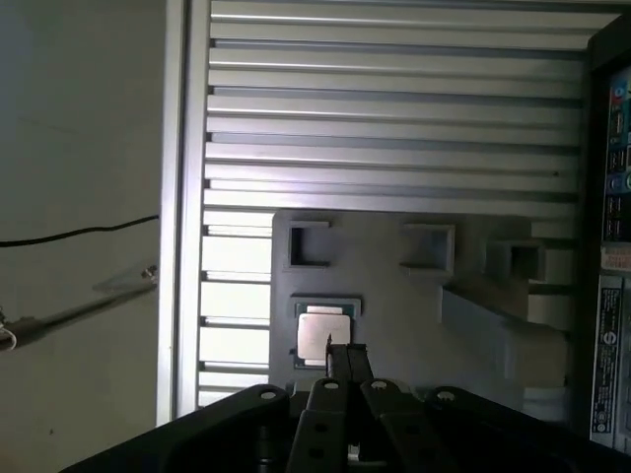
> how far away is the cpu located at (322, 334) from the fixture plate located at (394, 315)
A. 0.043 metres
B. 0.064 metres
B.
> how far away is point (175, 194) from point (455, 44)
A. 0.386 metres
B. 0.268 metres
B.
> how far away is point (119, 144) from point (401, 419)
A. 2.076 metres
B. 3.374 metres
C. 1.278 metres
C.
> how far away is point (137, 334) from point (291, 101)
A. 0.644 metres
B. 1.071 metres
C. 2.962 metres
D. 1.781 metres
B.
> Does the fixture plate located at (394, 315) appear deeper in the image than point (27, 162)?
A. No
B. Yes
A.
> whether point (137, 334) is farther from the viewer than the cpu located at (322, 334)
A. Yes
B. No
A.
